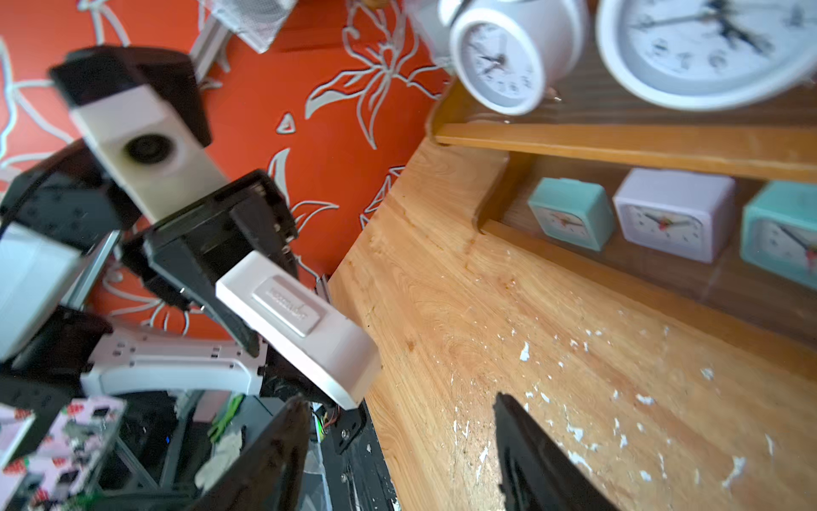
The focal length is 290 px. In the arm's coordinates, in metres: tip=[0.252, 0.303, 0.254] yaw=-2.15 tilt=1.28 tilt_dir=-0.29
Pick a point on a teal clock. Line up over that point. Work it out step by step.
Teal clock: pixel (568, 205)
Where the gripper would land: (609, 471)
Gap right in the image: about 0.061 m (as if seen from straight overhead; perspective puts the point's pixel left of the landing spot)
Gap up in the image: about 0.177 m
Image right, in the arm's axes = (cos(yaw), sin(yaw)) = (cos(-2.15), sin(-2.15)) = (-0.547, -0.837)
Image up, in the arm's axes = (-sin(yaw), cos(yaw)) = (0.837, -0.547)
Move = gap right * image right + gap up * image up = 0.061 * (-0.547, -0.837) + 0.177 * (0.837, -0.547) = (0.115, -0.148) m
Target = tip + move = (0.252, 0.303) + (0.115, -0.148) = (0.367, 0.155) m
Distance to move = sqrt(0.115^2 + (-0.148)^2) = 0.187 m
Lined up already (within 0.02 m)? 0.187 >= 0.02, so no
